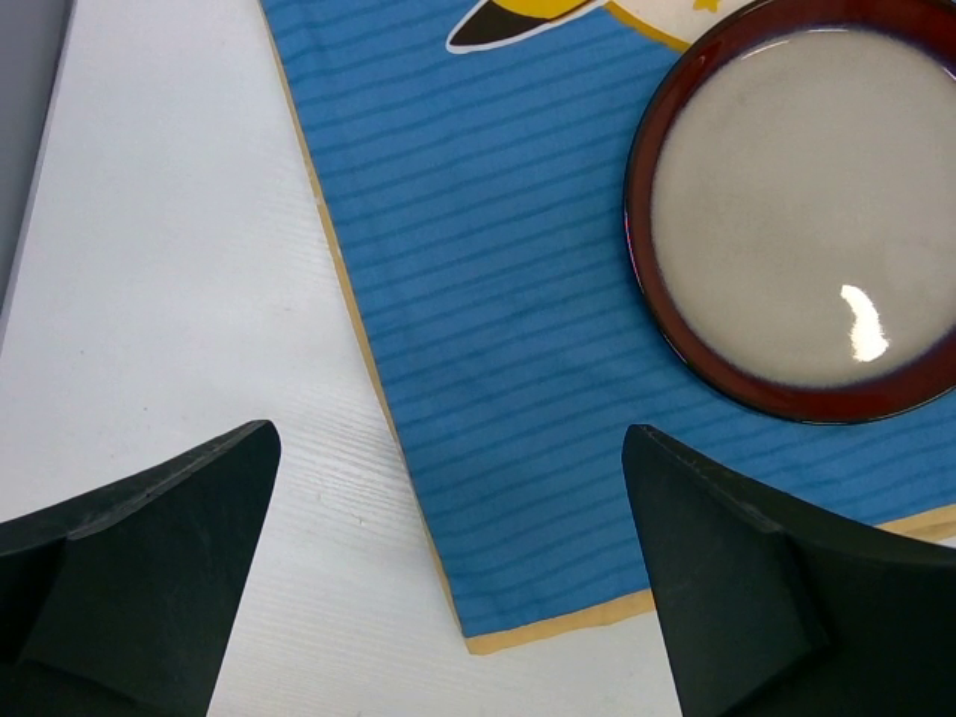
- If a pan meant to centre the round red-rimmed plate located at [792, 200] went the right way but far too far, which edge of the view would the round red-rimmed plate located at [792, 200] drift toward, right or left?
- Left
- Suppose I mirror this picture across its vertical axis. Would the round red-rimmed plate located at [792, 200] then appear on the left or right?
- Left
